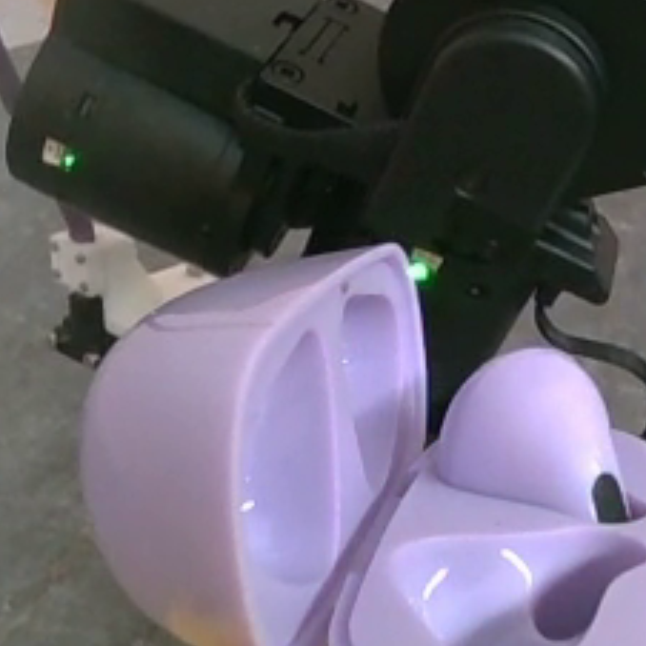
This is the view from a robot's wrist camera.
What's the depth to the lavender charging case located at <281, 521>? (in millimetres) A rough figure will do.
69mm
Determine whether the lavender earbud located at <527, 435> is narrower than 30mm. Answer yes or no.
yes
